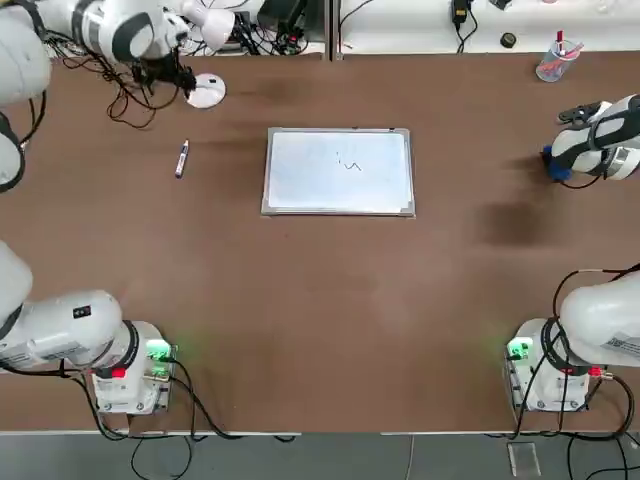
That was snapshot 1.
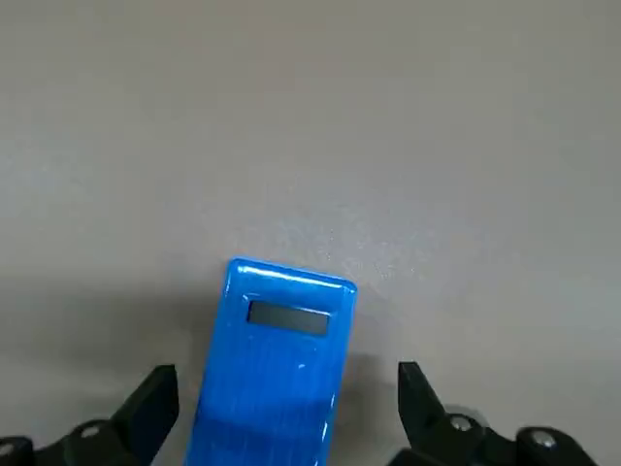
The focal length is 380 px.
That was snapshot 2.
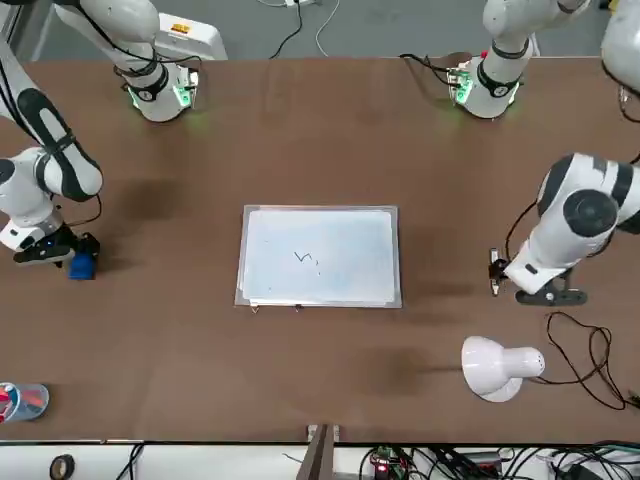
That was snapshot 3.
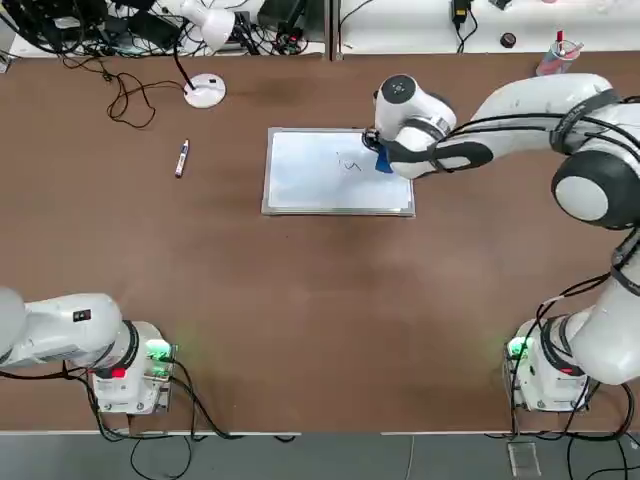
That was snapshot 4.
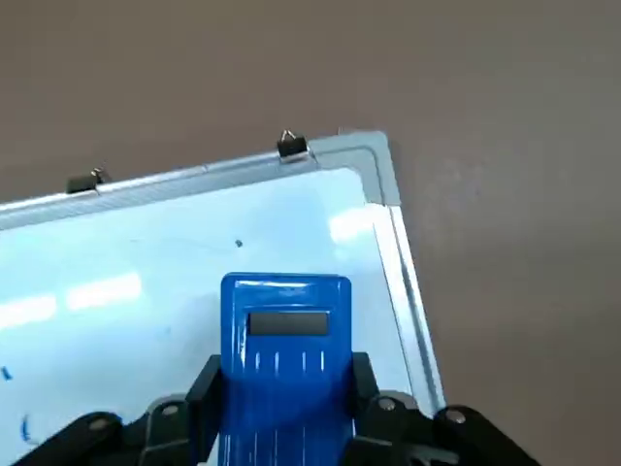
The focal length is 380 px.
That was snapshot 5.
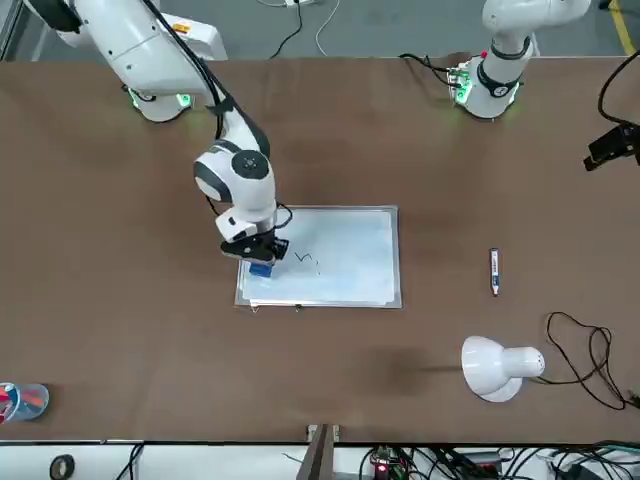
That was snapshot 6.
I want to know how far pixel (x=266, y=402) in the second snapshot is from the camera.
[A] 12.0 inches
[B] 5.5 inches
B
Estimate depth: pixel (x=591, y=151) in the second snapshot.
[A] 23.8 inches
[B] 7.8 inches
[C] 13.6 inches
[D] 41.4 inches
B
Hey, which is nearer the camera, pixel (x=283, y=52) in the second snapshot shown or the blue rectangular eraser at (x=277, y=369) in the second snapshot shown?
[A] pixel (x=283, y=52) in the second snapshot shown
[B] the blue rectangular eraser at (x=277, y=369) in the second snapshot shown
B
